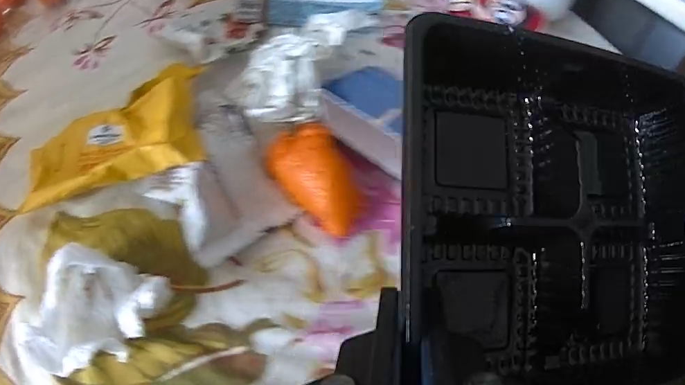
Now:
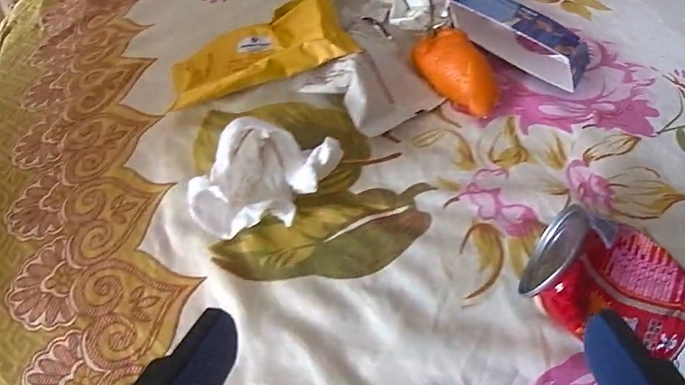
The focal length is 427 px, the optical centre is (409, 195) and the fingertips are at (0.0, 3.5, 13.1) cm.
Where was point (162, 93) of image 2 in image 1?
[19, 183]
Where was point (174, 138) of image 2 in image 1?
[25, 242]
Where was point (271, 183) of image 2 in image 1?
[100, 320]
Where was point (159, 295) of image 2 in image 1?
out of view
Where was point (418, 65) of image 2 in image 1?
[273, 170]
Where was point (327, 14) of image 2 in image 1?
[180, 104]
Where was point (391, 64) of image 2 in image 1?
[243, 168]
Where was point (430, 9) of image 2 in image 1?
[294, 98]
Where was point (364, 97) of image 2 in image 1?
[203, 217]
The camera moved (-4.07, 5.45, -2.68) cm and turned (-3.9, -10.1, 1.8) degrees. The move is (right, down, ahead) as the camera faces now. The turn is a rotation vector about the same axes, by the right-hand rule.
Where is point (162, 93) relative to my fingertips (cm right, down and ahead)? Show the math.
In image 1: (19, 183)
Lens distortion: too large to triangulate
Depth by eye ≈ 24.8 cm
Right of the camera ≈ -16.7 cm
Down from the camera ≈ -6.9 cm
Offset = (right, down, depth) - fingertips = (-16.7, -6.9, 24.8) - (0.0, 3.5, 13.1) = (-16.7, -10.4, 11.7) cm
Is that point where the fingertips would close? no
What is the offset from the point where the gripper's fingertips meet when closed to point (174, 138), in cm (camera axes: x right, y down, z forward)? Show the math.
In image 1: (25, 242)
Lens distortion: too large to triangulate
Depth by eye ≈ 23.0 cm
Right of the camera ≈ -14.3 cm
Down from the camera ≈ -3.5 cm
Offset = (right, down, depth) - fingertips = (-14.3, -3.5, 23.0) - (0.0, 3.5, 13.1) = (-14.3, -7.0, 9.9) cm
Is that point where the fingertips would close? no
